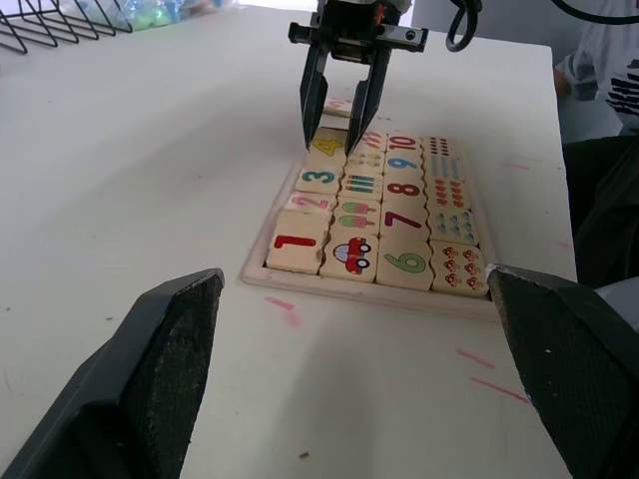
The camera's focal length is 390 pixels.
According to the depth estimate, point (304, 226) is 22.8cm from the camera.
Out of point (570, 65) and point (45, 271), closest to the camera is point (45, 271).
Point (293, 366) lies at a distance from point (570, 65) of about 122.8cm.
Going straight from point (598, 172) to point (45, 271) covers 93.8cm.
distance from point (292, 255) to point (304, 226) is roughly 2.6cm
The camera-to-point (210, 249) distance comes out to 21.4cm.
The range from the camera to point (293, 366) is 16.1cm.
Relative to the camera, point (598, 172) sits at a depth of 79.9cm.
